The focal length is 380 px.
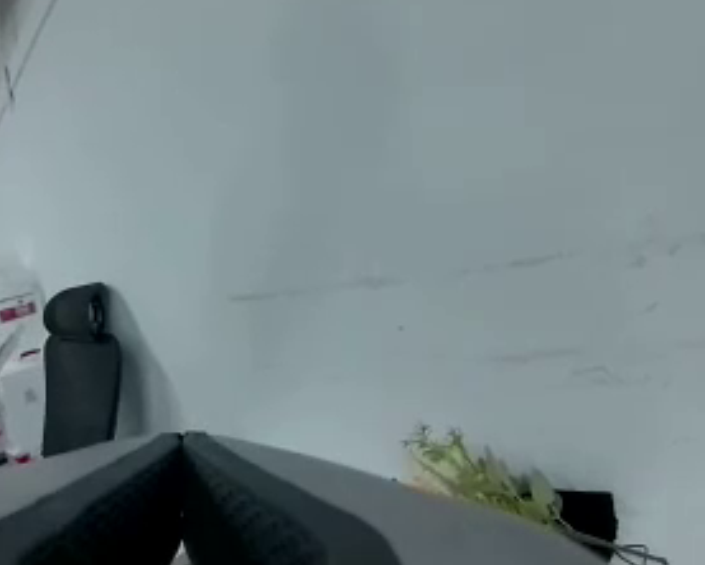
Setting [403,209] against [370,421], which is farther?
[370,421]

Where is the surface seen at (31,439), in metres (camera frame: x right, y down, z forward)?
(-1.283, 0.735, 1.198)

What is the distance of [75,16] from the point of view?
30.78 inches

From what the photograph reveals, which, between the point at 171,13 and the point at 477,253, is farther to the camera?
the point at 171,13

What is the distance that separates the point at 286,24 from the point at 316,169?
9.21 inches

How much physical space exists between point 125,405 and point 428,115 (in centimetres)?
114.7

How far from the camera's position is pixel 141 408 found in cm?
99.3

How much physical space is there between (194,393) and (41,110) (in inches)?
46.76

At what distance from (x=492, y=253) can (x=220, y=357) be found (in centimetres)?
54.5

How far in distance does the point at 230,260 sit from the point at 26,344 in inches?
52.34

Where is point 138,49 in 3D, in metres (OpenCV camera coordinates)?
(-0.441, -0.540, 0.684)

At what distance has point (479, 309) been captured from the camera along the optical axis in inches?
19.90

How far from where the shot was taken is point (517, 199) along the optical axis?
0.457 m

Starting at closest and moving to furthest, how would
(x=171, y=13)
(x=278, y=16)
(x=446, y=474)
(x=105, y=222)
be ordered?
1. (x=446, y=474)
2. (x=278, y=16)
3. (x=171, y=13)
4. (x=105, y=222)

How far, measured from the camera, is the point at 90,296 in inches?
35.55

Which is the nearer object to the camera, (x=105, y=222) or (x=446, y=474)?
(x=446, y=474)

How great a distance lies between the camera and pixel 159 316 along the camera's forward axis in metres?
0.848

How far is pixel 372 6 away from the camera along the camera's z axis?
46.4 cm

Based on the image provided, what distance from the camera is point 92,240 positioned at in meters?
0.957

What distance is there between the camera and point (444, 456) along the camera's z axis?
1.607ft

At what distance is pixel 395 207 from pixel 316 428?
0.394 meters

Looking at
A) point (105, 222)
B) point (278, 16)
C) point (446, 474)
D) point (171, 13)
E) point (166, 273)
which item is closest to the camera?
point (446, 474)

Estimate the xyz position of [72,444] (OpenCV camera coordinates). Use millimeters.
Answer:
(-781, 521, 899)
